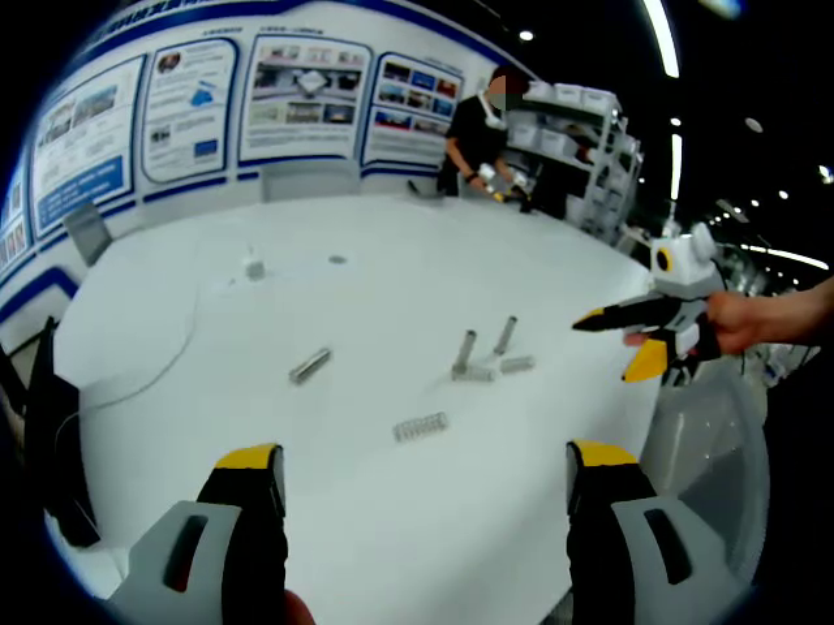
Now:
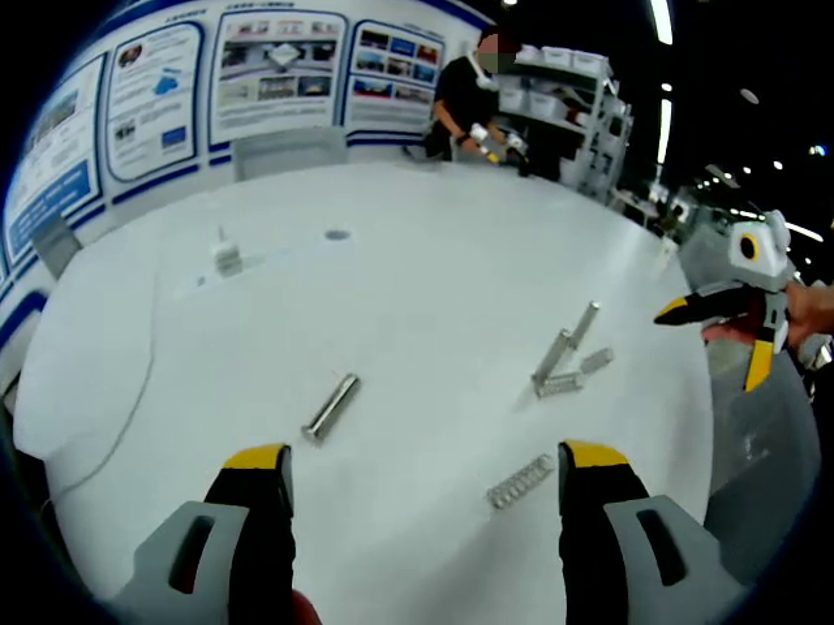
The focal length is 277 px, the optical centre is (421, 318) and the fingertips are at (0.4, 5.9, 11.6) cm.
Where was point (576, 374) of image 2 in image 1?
[492, 370]
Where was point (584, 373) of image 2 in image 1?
[501, 370]
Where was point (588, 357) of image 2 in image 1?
[509, 359]
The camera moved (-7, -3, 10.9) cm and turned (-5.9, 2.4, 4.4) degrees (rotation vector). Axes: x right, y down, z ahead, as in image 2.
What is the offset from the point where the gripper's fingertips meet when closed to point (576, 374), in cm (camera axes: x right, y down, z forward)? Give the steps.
In image 1: (492, 370)
Lens distortion: too large to triangulate
Depth by eye ≈ 22.8 cm
Right of the camera ≈ 14.6 cm
Down from the camera ≈ 5.2 cm
From the fingertips = (right, down, depth) - fingertips = (14.6, 5.2, 22.8) - (0.4, 5.9, 11.6) = (14.2, -0.7, 11.2) cm
Between the fingers? no
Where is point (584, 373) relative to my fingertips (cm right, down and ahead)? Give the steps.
In image 1: (501, 370)
Lens distortion: too large to triangulate
Depth by eye ≈ 24.2 cm
Right of the camera ≈ 16.5 cm
Down from the camera ≈ 5.5 cm
From the fingertips = (right, down, depth) - fingertips = (16.5, 5.5, 24.2) - (0.4, 5.9, 11.6) = (16.1, -0.4, 12.6) cm
Between the fingers? no
